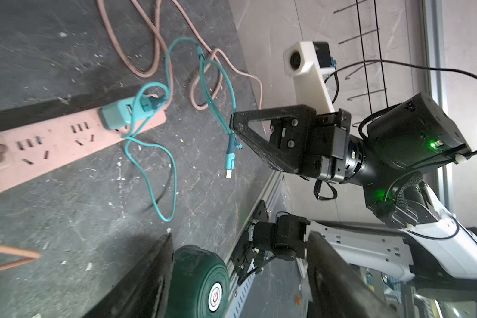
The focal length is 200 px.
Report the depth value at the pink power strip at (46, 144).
193 mm
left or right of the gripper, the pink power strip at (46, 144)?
left
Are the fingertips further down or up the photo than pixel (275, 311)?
up
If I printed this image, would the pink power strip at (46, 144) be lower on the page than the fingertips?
no
